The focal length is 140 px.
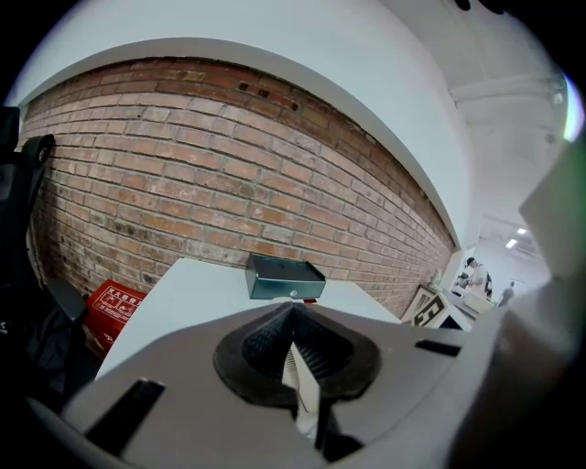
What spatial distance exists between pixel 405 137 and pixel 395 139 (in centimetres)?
6.0

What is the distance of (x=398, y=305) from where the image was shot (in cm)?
106.3

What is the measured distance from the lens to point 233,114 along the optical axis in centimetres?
34.4

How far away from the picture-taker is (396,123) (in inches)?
15.08

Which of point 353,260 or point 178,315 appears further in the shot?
point 353,260

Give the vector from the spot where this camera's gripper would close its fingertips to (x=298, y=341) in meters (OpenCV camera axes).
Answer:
(-0.004, 0.030, -0.017)

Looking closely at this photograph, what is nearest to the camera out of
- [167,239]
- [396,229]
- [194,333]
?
[194,333]

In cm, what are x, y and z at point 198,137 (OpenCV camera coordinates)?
(-29.6, -30.4, 33.1)

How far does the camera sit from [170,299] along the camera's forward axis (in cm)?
23.7

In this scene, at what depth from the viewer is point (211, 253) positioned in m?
0.44

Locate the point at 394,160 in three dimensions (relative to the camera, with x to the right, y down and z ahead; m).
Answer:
(0.540, -0.393, 0.588)

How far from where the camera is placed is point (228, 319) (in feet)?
0.23

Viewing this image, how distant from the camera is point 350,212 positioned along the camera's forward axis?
0.57m

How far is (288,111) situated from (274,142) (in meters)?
0.14

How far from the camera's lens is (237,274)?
44.6 centimetres

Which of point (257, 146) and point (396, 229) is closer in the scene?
point (257, 146)

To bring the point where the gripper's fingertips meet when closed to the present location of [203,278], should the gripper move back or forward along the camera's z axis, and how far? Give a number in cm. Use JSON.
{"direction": "forward", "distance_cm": 24.8}

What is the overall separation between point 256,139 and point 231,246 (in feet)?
1.21

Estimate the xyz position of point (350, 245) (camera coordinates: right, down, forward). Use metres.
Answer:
(0.272, 0.055, 0.624)

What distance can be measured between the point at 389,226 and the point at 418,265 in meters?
0.75

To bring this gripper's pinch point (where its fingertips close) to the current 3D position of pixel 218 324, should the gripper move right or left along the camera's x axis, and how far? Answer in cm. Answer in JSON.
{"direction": "left", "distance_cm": 4.9}

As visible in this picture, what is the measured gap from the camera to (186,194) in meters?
0.37

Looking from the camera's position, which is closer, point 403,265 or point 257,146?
point 257,146

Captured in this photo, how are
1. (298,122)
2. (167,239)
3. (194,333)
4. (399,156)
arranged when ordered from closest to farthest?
(194,333)
(167,239)
(298,122)
(399,156)

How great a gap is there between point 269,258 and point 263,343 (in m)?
0.42

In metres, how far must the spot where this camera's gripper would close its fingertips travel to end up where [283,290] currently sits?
0.29

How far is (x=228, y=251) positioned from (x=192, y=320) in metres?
0.26
